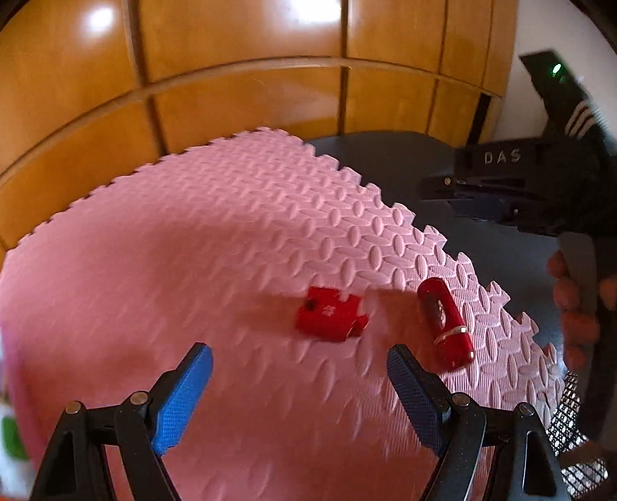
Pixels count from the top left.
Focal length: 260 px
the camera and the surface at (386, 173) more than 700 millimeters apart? No.
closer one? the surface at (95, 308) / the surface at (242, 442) The surface at (242, 442).
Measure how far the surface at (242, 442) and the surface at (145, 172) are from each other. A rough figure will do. 396 millimeters.
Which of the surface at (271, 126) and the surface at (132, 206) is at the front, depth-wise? The surface at (132, 206).
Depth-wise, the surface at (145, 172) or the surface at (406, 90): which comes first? The surface at (145, 172).
